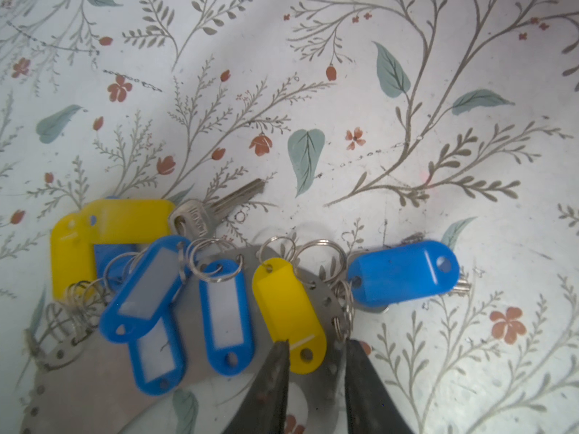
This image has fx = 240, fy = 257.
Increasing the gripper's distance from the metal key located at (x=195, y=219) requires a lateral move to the right.
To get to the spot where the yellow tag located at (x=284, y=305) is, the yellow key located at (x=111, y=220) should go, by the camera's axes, 3.5 inches right, 1.4 inches down and 0.6 inches back.
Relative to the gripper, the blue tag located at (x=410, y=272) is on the right.
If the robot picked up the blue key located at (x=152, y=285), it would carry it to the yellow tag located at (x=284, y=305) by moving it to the right in the frame.
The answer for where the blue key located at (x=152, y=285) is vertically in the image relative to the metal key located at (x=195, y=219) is down.
